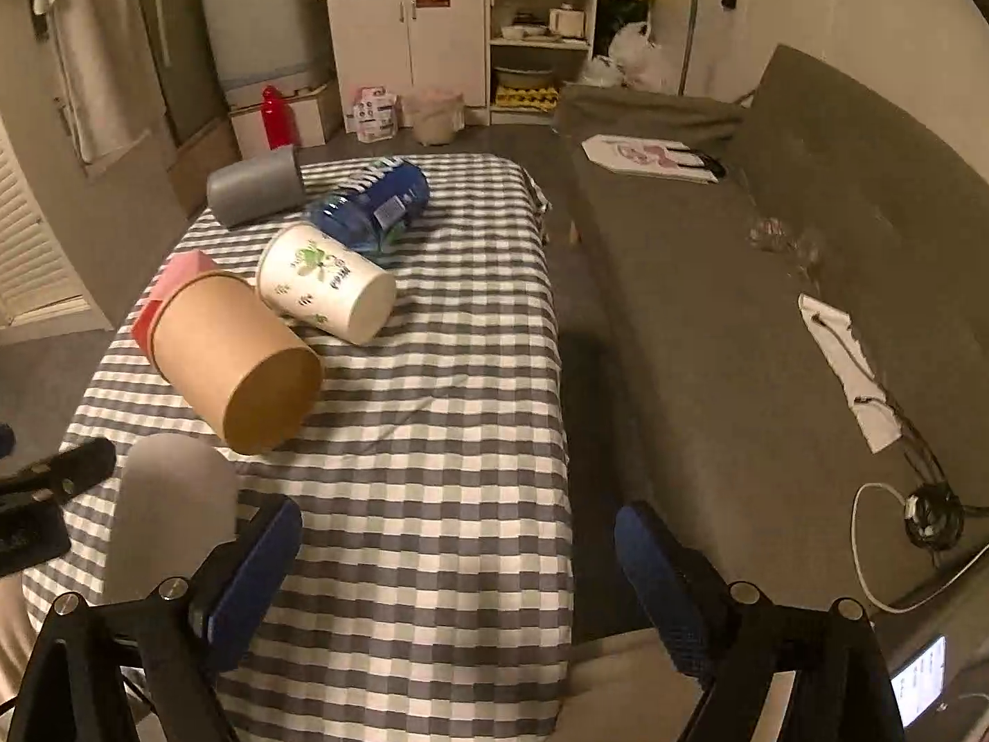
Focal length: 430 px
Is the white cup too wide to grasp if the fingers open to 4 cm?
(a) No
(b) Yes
(b) Yes
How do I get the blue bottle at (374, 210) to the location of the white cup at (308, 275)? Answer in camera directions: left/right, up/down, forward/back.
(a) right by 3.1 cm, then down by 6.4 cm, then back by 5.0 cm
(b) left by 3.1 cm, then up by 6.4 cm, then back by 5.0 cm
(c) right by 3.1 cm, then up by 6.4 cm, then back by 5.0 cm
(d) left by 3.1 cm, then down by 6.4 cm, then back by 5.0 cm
(d) left by 3.1 cm, then down by 6.4 cm, then back by 5.0 cm
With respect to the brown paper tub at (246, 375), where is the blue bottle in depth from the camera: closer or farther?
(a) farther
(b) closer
(a) farther
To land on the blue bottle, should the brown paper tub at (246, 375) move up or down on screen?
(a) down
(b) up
(b) up
